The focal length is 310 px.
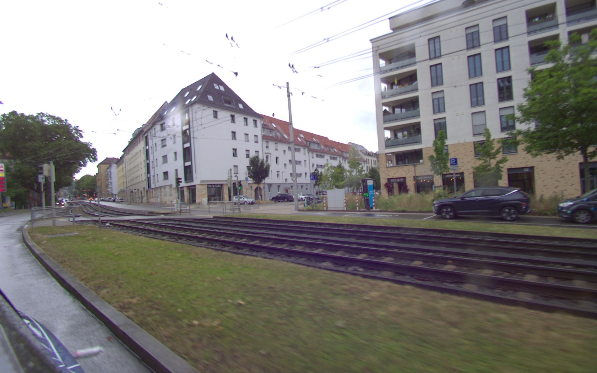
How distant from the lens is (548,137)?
50.0ft

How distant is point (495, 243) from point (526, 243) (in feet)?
3.16

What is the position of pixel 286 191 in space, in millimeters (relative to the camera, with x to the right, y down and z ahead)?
(-1632, 1388, 69871)

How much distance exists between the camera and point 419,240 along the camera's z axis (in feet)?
32.6

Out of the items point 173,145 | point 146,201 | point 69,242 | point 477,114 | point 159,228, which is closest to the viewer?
point 69,242

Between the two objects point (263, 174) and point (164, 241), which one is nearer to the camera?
point (164, 241)

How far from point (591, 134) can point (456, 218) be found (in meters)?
6.86

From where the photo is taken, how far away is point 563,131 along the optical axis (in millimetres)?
15311

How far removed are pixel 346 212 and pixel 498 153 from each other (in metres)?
13.1

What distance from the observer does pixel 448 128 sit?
108ft

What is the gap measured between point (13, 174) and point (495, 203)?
87965mm

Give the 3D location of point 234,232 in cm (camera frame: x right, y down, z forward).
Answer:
(-264, 202, 1386)

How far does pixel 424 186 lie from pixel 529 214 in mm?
22516

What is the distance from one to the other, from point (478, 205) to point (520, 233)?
653 centimetres

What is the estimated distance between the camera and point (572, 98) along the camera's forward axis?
13.7 meters

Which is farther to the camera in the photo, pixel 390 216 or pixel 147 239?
pixel 390 216

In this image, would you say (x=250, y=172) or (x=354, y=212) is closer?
(x=354, y=212)

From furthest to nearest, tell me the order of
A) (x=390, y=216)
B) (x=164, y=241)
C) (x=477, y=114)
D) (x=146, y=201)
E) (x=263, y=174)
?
(x=146, y=201), (x=263, y=174), (x=477, y=114), (x=390, y=216), (x=164, y=241)

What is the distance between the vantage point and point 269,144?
65.3m

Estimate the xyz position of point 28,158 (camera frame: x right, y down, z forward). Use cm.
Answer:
(-5478, -544, 6408)

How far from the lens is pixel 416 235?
10770mm

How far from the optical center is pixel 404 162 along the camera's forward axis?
123ft

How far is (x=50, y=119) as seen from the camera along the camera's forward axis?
7056 centimetres
